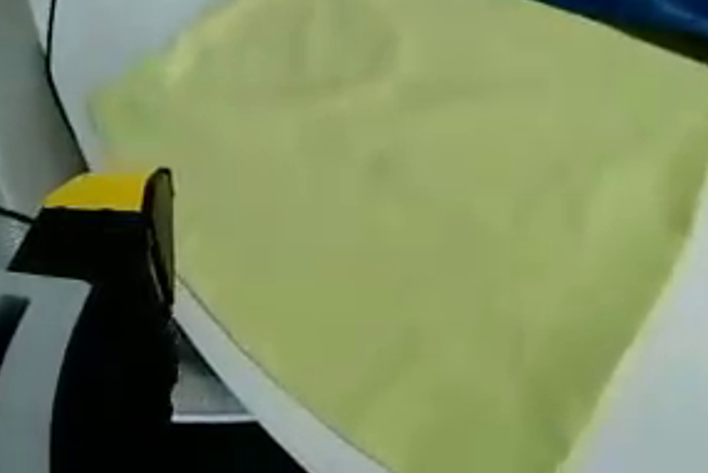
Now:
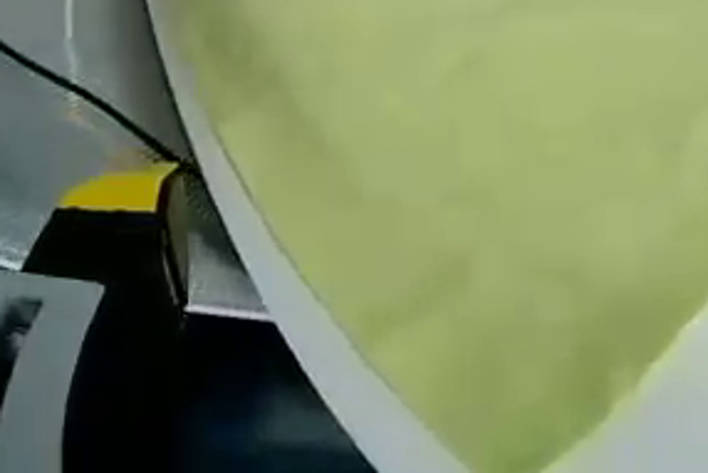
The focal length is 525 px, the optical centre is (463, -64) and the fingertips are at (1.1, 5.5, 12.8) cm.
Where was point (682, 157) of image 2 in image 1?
[593, 214]
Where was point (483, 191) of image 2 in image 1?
[417, 276]
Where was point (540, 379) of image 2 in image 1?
[502, 428]
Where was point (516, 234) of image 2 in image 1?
[452, 308]
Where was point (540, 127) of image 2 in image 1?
[458, 209]
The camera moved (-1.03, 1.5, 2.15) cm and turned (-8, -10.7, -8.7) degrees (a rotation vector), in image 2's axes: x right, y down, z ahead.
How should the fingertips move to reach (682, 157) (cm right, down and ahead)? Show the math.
Match in image 1: (593, 214)
Lens distortion: too large to triangulate
Depth ≈ 17.6 cm
Right of the camera ≈ 8.4 cm
Down from the camera ≈ 8.5 cm
Offset = (right, down, depth) − fingertips = (8.4, 8.5, 17.6) − (1.1, 5.5, 12.8) = (7.3, 3.0, 4.8) cm
Between the fingers? no
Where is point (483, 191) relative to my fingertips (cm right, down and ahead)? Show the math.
Match in image 1: (417, 276)
Lens distortion: too large to triangulate
Depth ≈ 18.2 cm
Right of the camera ≈ 0.8 cm
Down from the camera ≈ 9.7 cm
Offset = (right, down, depth) − fingertips = (0.8, 9.7, 18.2) − (1.1, 5.5, 12.8) = (-0.3, 4.2, 5.4) cm
Between the fingers? no
